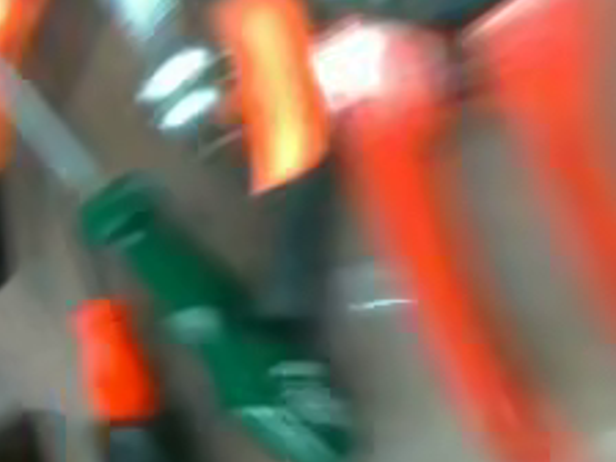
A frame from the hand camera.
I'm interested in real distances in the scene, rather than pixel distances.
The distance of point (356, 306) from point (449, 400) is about 2.9 cm.
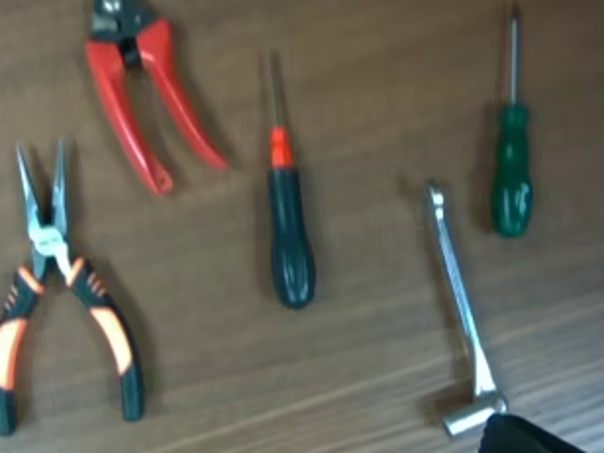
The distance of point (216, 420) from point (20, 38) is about 25.1 cm.
